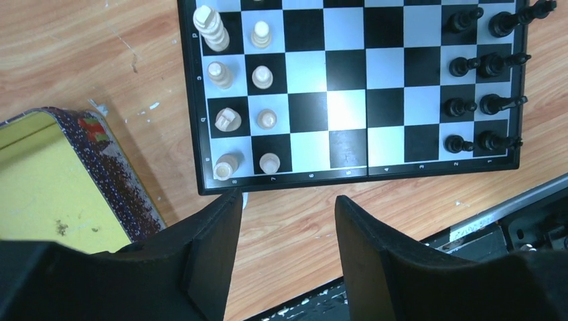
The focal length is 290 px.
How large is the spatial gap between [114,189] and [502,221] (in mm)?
345

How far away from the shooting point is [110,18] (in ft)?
0.737

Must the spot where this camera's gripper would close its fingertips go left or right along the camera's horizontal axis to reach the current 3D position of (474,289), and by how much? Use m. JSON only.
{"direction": "right", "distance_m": 0.028}

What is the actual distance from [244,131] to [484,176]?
0.754 feet

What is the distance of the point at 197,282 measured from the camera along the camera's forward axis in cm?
8.0

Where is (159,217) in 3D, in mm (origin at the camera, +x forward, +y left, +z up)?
(246, 111, -46)

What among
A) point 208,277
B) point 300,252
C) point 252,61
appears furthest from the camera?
point 300,252

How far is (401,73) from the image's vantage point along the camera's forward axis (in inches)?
9.25

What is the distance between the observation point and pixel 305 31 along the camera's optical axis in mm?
224

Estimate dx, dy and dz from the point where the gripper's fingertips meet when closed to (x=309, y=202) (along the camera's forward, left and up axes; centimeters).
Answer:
(11.2, -1.9, -1.7)

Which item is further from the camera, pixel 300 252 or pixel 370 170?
pixel 300 252

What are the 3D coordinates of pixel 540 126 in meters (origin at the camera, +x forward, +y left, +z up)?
(0.271, -0.238, 0.035)

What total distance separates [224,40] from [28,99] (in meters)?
0.167

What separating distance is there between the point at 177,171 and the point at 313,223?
128 mm

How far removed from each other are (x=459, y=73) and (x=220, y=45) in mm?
192

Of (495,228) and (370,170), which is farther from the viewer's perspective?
(495,228)

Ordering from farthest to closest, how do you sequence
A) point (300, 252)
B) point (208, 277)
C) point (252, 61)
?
point (300, 252) → point (252, 61) → point (208, 277)

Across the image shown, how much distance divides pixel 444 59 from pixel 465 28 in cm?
2.7

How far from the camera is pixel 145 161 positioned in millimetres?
243

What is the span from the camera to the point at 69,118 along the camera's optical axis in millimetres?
193

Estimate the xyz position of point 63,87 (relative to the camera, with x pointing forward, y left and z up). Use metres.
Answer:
(0.229, 0.180, 0.061)

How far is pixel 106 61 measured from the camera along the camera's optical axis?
0.752 ft

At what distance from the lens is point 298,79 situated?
0.750 feet

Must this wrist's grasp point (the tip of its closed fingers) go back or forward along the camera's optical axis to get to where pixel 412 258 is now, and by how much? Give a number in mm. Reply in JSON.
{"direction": "back", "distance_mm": 81}

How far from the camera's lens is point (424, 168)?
0.249 m

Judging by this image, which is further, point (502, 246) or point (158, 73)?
point (502, 246)

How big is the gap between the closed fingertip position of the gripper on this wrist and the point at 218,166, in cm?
7.5
